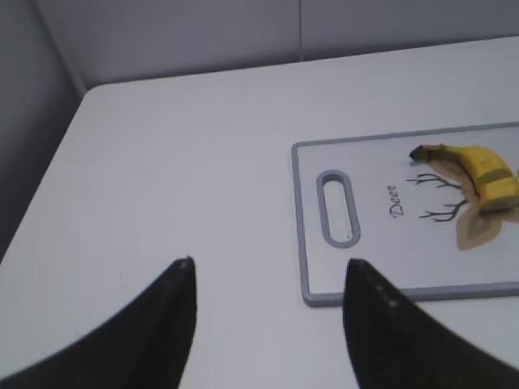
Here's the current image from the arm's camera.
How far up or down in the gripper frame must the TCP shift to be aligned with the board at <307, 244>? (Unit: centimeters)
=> down: 13.7 cm
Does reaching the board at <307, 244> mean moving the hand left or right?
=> right
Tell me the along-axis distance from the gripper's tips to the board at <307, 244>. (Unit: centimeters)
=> around 27.1 cm
